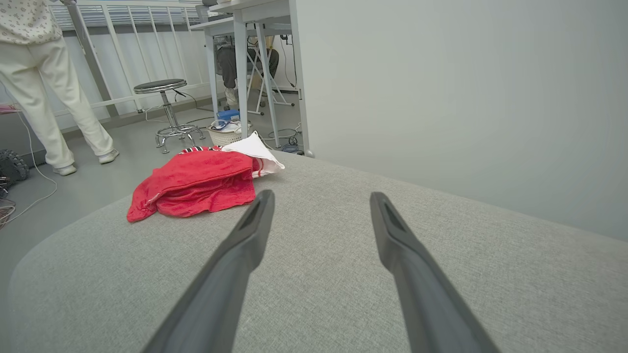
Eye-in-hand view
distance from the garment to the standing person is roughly 180.9cm
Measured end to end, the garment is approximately 19.9cm.
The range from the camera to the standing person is 138.2cm.
